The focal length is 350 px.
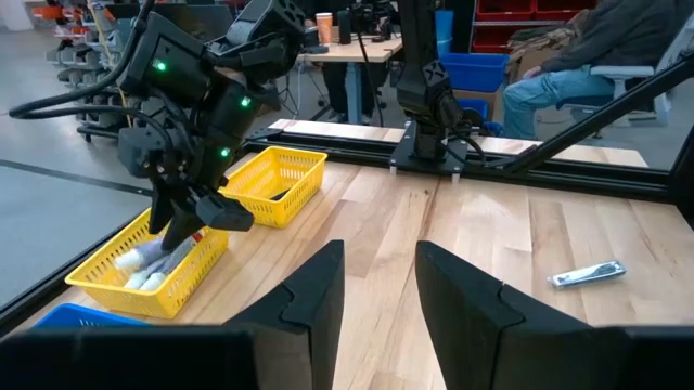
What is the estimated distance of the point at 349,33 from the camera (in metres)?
2.035

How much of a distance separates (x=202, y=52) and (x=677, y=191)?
2.095ft

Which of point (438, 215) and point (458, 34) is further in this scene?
point (458, 34)

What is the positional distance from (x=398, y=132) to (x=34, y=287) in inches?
25.29

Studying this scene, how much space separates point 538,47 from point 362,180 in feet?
10.897

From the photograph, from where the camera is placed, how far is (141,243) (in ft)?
1.442

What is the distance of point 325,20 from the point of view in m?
1.998

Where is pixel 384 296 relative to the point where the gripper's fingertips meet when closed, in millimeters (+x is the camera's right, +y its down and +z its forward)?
(28, 90, 282)

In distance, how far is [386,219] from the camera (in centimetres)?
51.1

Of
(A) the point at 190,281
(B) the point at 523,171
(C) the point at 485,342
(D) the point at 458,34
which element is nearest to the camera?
(C) the point at 485,342

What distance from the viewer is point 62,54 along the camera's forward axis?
2.771 m

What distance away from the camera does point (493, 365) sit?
6.0 centimetres

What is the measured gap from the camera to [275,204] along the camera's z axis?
0.469 metres

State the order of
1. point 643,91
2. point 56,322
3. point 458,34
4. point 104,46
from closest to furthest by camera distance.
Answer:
point 56,322 → point 643,91 → point 104,46 → point 458,34

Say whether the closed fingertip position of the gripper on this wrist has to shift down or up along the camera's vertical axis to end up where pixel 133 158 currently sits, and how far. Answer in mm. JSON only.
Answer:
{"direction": "up", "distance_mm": 56}

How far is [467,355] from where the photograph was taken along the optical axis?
0.231 ft

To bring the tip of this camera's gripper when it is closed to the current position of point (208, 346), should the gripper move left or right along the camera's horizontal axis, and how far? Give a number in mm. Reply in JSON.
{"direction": "left", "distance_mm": 24}

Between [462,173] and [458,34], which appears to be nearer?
[462,173]

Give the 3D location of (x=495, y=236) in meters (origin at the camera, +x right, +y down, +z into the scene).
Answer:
(0.193, 0.051, 0.465)

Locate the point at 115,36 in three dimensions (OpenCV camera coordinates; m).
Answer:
(-1.570, -1.085, 2.327)

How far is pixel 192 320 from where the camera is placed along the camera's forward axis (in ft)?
1.232

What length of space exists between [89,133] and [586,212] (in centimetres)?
386.8

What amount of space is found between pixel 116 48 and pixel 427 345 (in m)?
2.853

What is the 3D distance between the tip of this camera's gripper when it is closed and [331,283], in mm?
34

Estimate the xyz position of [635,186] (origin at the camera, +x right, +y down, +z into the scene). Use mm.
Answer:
(427, -17, 518)

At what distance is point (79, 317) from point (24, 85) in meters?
4.405

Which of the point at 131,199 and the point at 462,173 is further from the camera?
the point at 131,199
